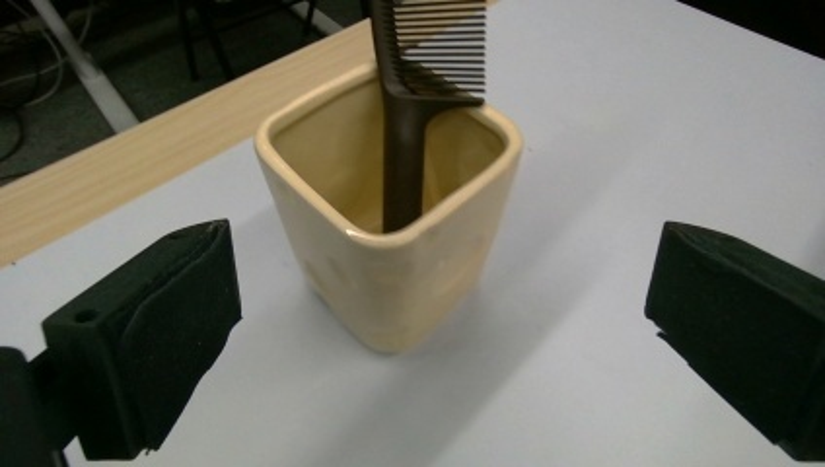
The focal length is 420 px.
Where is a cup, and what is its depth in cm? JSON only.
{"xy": [322, 242], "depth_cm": 15.7}
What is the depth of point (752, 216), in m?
0.279
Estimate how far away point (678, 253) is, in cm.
8.2
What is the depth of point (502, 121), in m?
0.164
